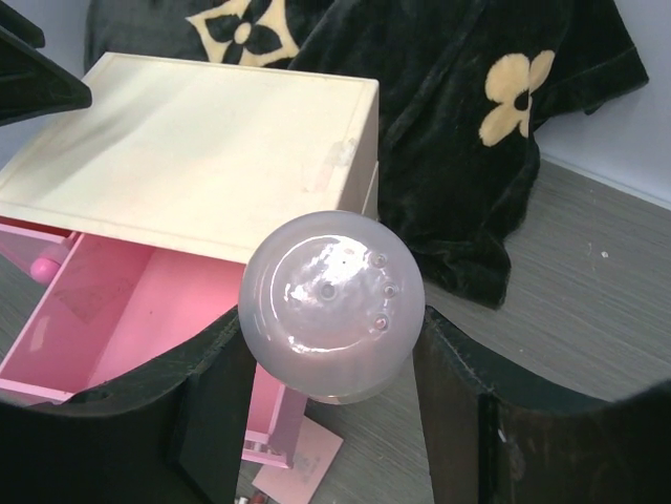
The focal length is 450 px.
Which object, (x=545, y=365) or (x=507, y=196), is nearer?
(x=545, y=365)

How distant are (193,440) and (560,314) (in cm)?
47.1

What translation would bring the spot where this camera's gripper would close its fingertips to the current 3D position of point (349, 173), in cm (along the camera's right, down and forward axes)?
(1.0, -6.8, 13.4)

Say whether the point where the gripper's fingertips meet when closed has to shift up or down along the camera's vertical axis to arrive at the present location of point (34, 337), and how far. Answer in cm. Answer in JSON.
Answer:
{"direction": "down", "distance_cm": 2.7}

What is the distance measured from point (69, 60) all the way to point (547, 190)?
726 millimetres

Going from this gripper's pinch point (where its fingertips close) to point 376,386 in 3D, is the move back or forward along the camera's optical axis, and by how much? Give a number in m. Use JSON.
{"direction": "back", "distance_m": 0.032}

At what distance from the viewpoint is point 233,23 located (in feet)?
1.573

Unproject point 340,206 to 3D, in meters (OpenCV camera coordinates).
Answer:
(0.003, -0.027, 0.272)

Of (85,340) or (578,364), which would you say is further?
(578,364)

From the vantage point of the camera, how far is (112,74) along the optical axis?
35.8 cm

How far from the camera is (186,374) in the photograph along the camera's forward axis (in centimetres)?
8.5

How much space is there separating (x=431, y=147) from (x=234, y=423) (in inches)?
14.24

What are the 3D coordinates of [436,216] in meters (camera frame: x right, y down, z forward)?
(0.102, -0.035, 0.457)

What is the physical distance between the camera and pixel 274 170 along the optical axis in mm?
288

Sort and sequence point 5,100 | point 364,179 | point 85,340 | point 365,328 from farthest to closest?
point 364,179
point 85,340
point 5,100
point 365,328

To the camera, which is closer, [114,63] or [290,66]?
[114,63]

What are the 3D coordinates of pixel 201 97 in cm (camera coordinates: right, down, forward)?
(-9.8, -11.3, 33.4)

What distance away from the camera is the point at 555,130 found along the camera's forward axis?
57.4 centimetres

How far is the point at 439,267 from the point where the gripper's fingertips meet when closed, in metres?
0.355

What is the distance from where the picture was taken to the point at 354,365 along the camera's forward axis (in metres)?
0.114

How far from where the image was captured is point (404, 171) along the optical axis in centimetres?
43.6

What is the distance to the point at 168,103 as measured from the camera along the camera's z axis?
0.333 meters

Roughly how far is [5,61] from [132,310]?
0.165 m

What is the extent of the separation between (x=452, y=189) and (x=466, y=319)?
138mm

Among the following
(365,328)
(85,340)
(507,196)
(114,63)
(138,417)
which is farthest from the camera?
(507,196)

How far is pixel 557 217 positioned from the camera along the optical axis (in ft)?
1.772

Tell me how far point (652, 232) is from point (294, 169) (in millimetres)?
460
